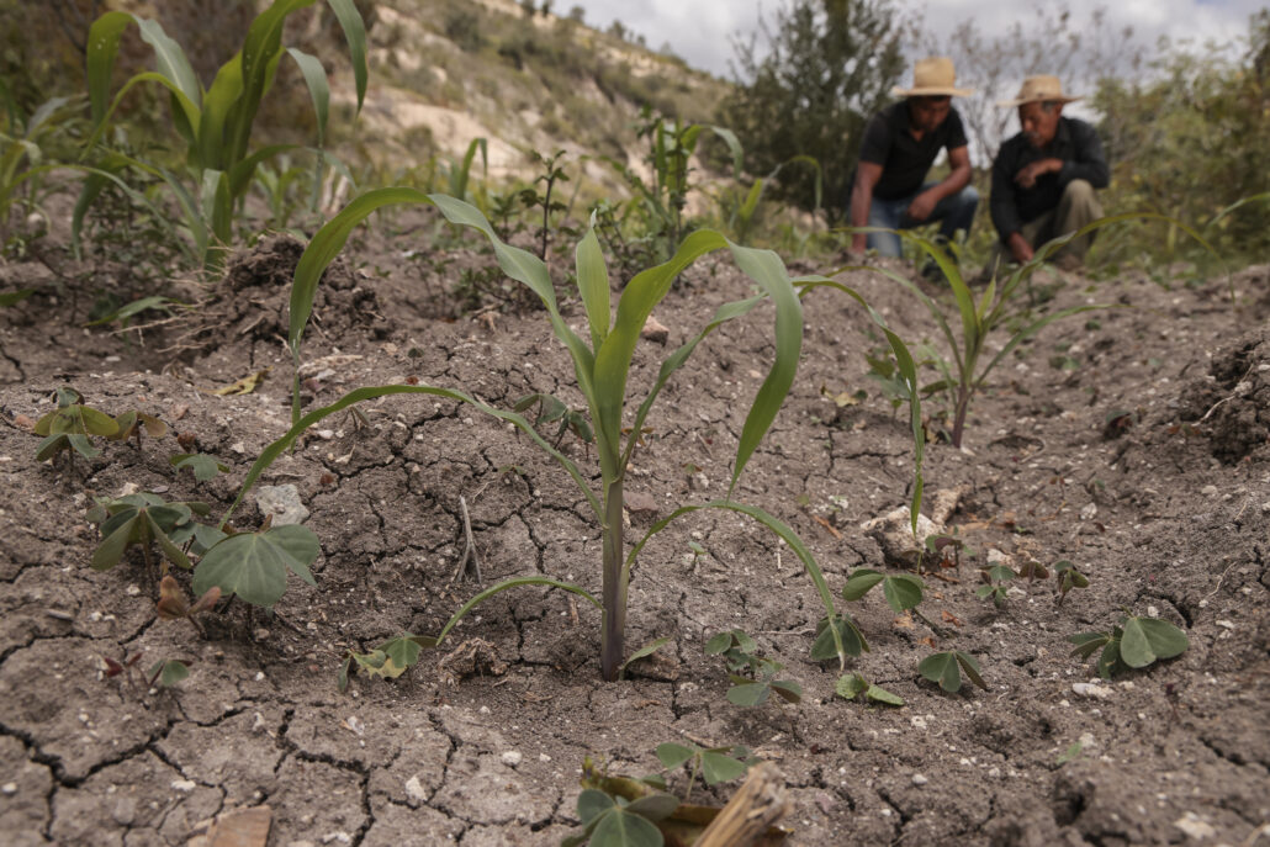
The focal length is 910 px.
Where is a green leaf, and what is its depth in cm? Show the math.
Position in the image: (258, 564)
Edges: (194, 582), (321, 546)
Apparent size = sqrt((321 - 194)^2 + (582 - 546)^2) = 132 px
Actual size ≈ 8.2 cm
Depth = focal length * actual size / apparent size = 910 * 8.2 / 132 = 56.5 cm
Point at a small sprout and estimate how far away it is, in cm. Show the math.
Position in the image: (143, 528)
Edges: (89, 522), (215, 530)
Apparent size = sqrt((215 - 89)^2 + (530 - 522)^2) = 126 px
Actual size ≈ 8.2 cm
Depth = focal length * actual size / apparent size = 910 * 8.2 / 126 = 59.2 cm
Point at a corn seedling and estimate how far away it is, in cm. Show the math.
Position in the image: (597, 391)
Edges: (302, 259), (861, 640)
Apparent size = sqrt((861 - 302)^2 + (640 - 259)^2) = 676 px
Actual size ≈ 42.9 cm
Depth = focal length * actual size / apparent size = 910 * 42.9 / 676 = 57.8 cm
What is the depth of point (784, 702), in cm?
62.3
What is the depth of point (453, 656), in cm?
65.9
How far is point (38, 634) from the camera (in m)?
0.55
